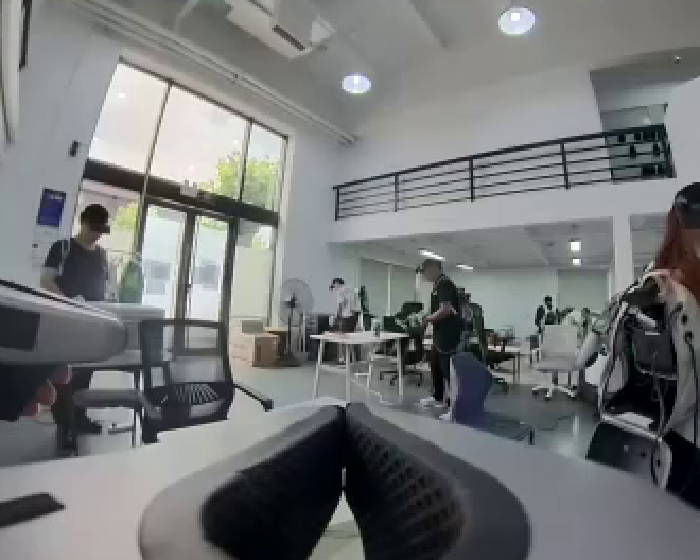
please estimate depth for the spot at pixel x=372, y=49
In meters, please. Roughly 6.016 meters.
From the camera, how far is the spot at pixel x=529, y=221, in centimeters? It's 512.4 centimeters away.
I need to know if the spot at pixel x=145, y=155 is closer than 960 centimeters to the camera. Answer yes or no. Yes.
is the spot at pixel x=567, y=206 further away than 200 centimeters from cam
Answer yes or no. Yes.
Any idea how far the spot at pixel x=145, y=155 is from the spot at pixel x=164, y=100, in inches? Just about 46.4 inches.
